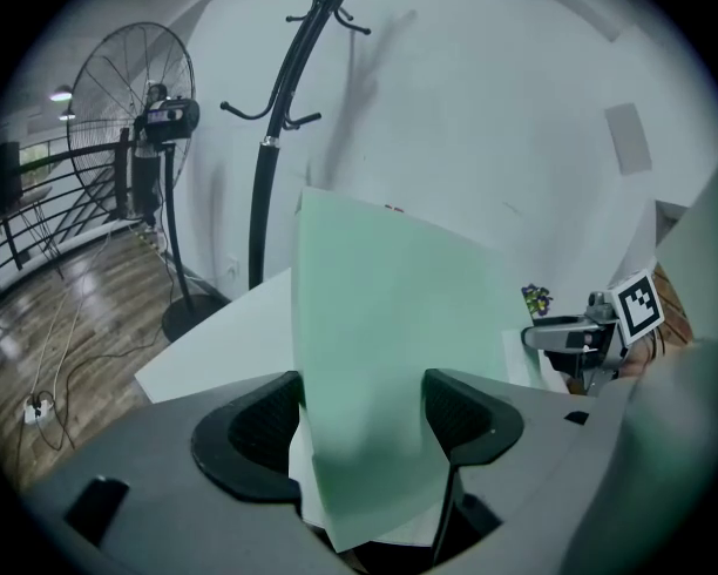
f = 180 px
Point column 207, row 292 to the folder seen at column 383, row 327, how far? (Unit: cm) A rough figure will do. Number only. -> 144
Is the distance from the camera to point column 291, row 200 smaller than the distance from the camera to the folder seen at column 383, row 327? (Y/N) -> N
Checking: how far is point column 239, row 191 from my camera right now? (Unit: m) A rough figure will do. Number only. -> 0.64
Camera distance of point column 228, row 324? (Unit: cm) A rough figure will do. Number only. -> 19
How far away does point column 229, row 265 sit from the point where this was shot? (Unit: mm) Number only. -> 864
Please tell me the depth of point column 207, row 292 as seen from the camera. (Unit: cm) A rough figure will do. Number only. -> 103
